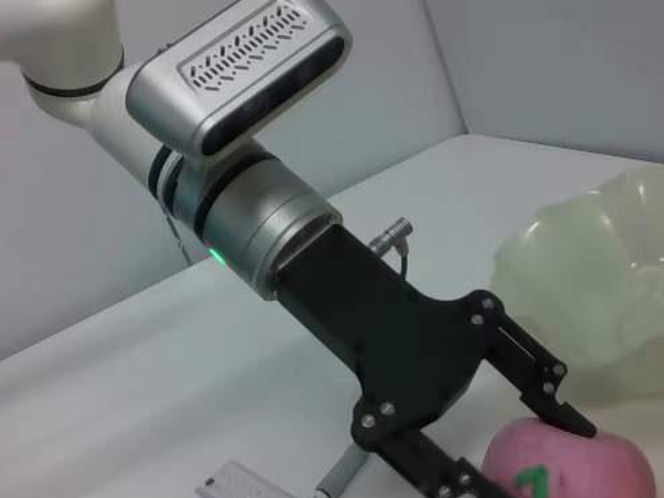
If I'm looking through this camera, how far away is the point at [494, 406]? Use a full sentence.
Looking through the camera, the point at [494, 406] is about 46.4cm away.
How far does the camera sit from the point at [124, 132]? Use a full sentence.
The camera sees the point at [124, 132] at a depth of 39.7cm.
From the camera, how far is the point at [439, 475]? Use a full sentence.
Looking through the camera, the point at [439, 475] is about 31.8cm away.
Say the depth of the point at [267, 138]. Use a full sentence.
Along the camera's viewing axis, the point at [267, 138] is 91.6cm out.
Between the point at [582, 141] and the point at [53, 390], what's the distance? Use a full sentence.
Taking depth into account, the point at [582, 141] and the point at [53, 390] are 53.3cm apart.
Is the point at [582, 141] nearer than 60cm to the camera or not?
no
